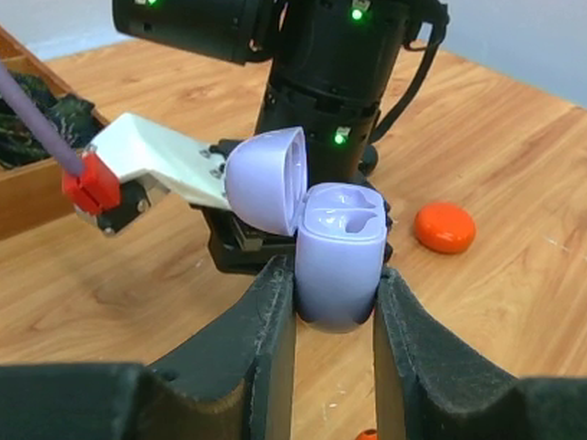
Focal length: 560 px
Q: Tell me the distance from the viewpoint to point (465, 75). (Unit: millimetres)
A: 713 millimetres
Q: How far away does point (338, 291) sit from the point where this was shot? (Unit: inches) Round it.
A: 5 inches
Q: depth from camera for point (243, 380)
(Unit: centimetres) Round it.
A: 7 centimetres
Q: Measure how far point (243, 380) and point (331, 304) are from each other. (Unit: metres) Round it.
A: 0.05 metres
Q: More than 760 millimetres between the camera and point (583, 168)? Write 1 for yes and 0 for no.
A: 0
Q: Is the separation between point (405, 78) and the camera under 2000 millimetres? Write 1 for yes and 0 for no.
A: 1
